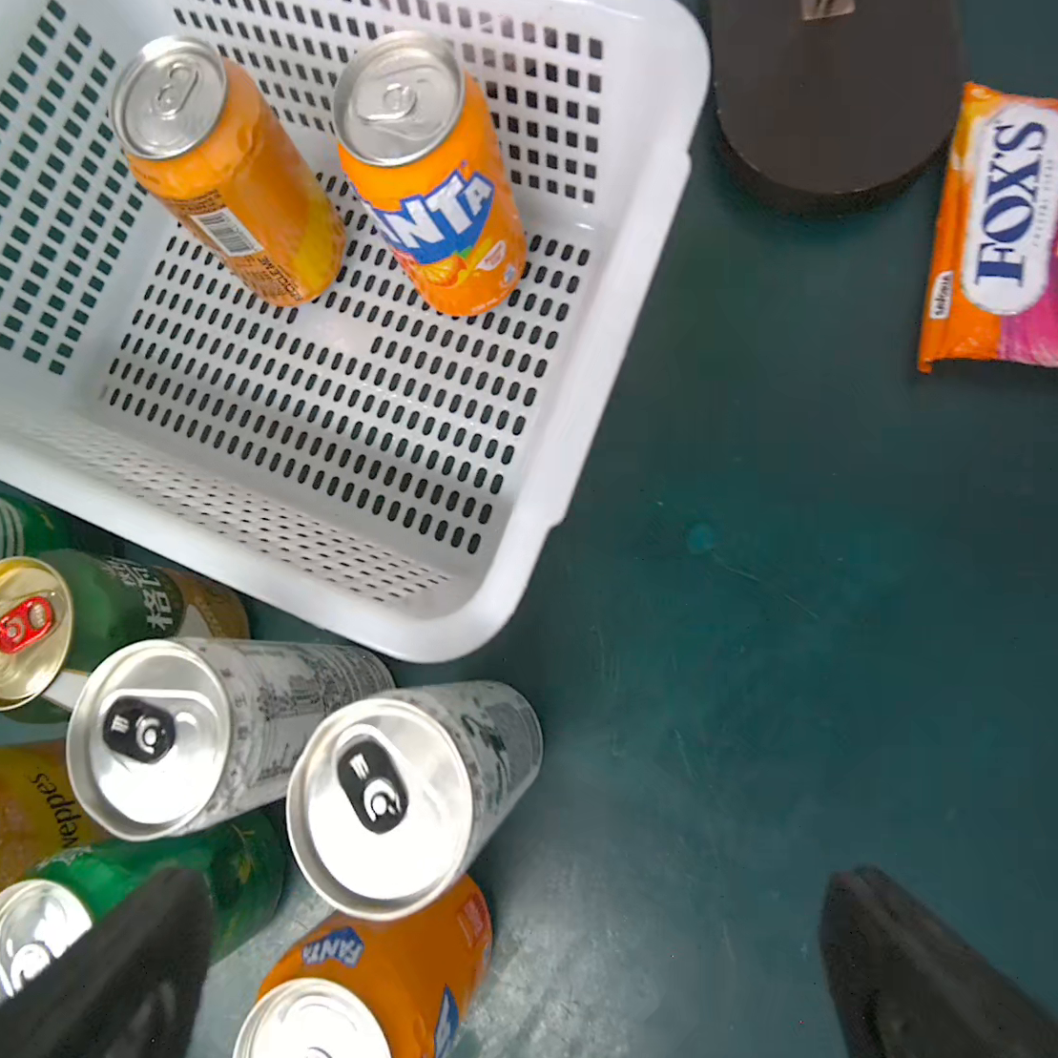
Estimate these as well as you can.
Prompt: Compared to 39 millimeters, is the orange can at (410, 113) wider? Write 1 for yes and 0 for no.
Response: 1

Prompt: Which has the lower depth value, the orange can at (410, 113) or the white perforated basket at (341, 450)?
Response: orange can

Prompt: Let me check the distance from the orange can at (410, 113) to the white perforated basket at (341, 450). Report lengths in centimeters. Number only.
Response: 16.4

